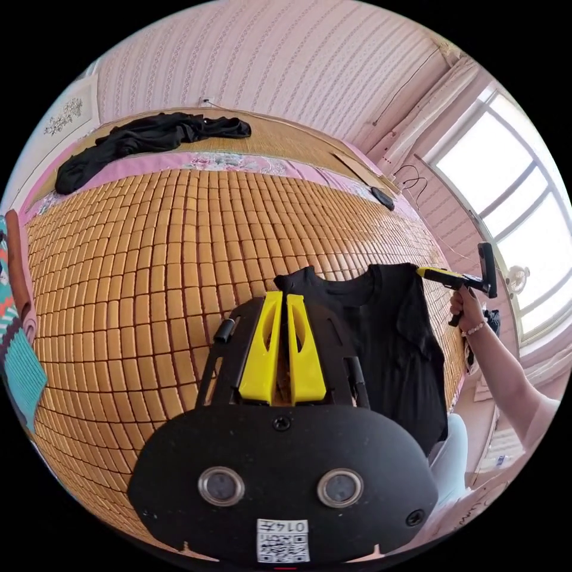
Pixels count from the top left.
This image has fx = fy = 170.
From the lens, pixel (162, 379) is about 16.0 centimetres away.
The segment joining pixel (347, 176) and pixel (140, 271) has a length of 88.9 centimetres.
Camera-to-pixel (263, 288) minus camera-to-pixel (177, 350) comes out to 8.7 centimetres.
